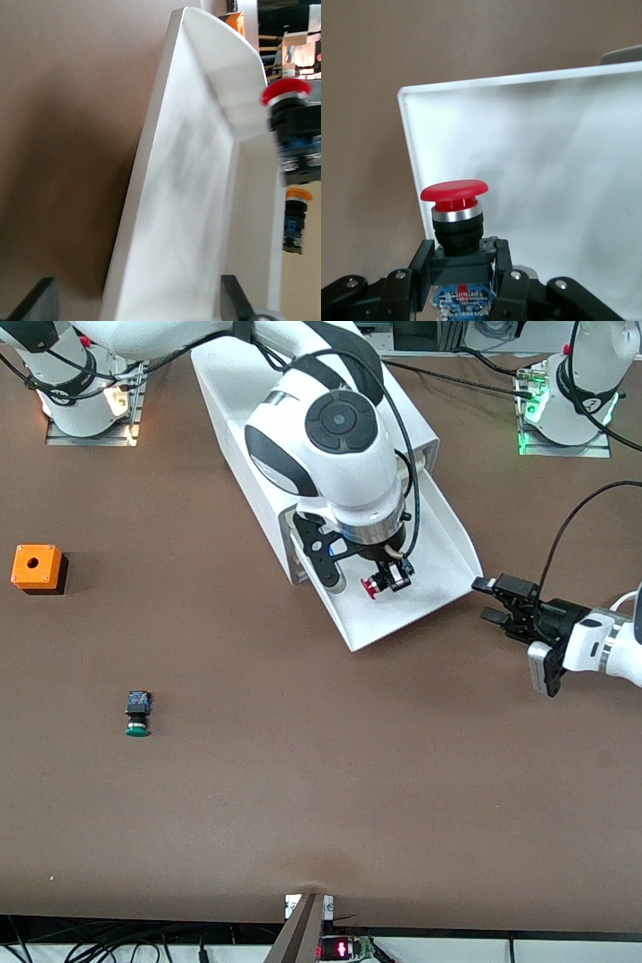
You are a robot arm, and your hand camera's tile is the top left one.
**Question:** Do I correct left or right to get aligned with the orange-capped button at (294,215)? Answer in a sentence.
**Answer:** The side of the gripper that the orange-capped button at (294,215) is on is the right.

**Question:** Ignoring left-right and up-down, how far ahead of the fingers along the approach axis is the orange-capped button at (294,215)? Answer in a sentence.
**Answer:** The along-axis distance from the fingertips to the orange-capped button at (294,215) works out to 21.4 centimeters.

